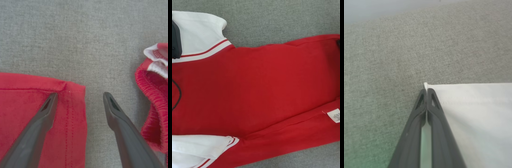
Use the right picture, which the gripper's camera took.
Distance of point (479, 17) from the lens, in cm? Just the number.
11.7
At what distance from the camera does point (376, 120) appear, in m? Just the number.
0.083
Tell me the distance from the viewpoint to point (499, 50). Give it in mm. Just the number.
108
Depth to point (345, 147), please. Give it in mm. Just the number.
73
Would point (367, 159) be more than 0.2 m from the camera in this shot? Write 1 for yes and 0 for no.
0
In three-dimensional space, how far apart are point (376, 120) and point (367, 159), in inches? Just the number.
1.0
